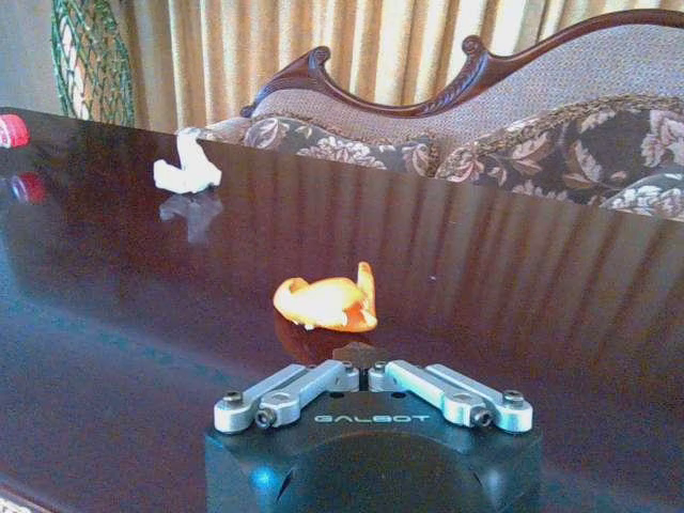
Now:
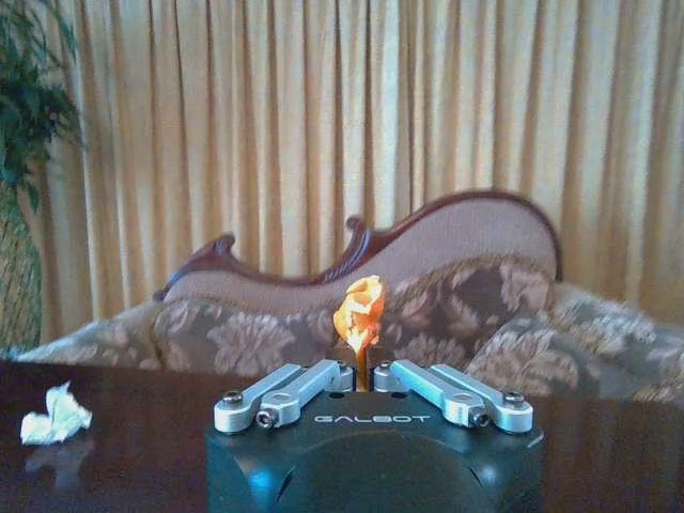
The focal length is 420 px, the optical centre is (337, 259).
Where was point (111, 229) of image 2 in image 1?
[196, 36]
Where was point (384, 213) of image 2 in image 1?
[506, 39]
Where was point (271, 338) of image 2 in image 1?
[363, 164]
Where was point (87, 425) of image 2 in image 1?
[219, 184]
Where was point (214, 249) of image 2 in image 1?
[306, 64]
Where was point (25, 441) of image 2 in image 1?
[161, 188]
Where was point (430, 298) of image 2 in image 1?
[549, 142]
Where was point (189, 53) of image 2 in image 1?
out of view
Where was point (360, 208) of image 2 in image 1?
[479, 31]
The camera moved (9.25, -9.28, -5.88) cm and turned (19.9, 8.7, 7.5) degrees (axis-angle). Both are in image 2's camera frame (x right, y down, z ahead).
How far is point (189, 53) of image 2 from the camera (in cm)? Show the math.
In image 1: out of view, so can't triangulate
Depth ≈ 222.2 cm
